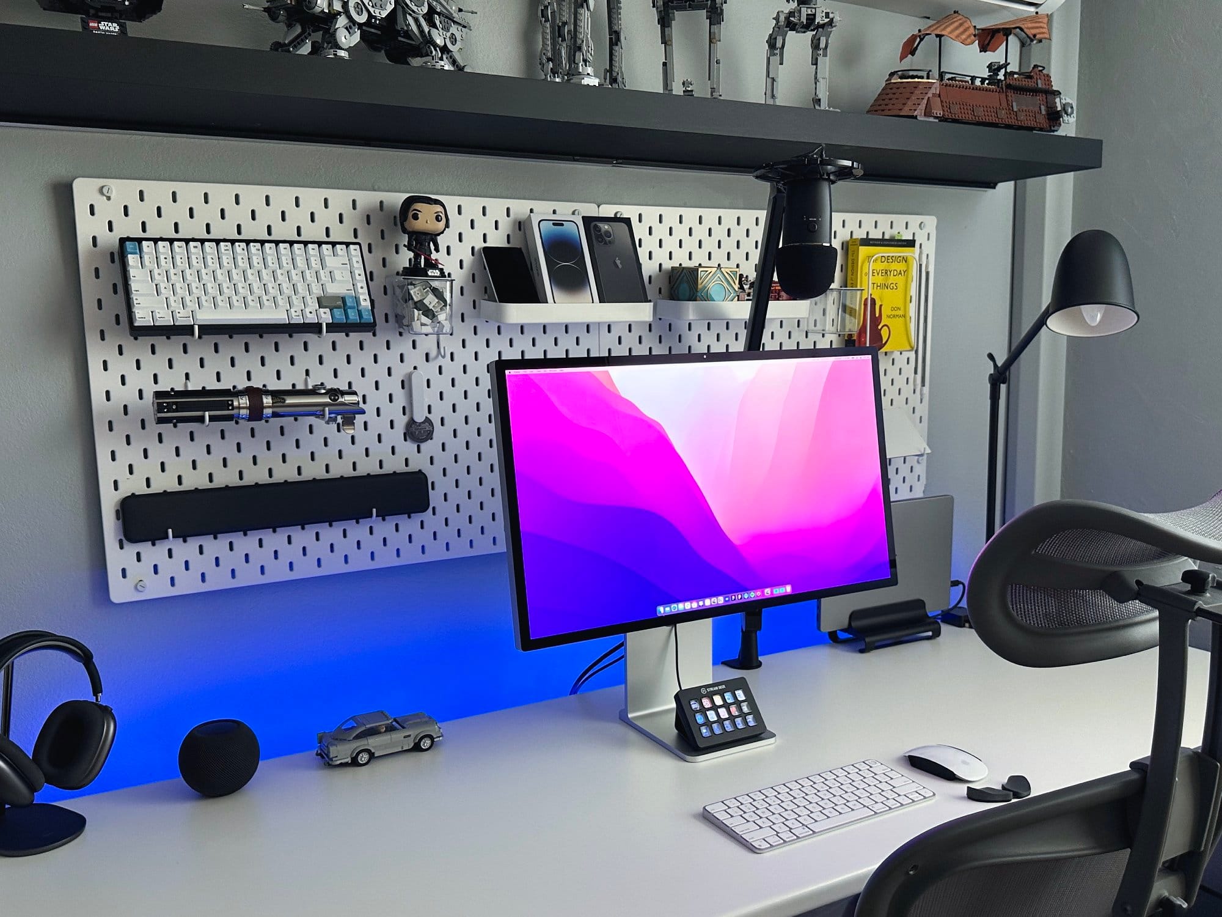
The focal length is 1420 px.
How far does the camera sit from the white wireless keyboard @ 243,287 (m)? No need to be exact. The camera is 1.9 metres from the white wireless keyboard @ 243,287.
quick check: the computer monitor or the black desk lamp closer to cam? The computer monitor is closest.
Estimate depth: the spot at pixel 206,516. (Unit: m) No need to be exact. 2.0 metres from the camera.
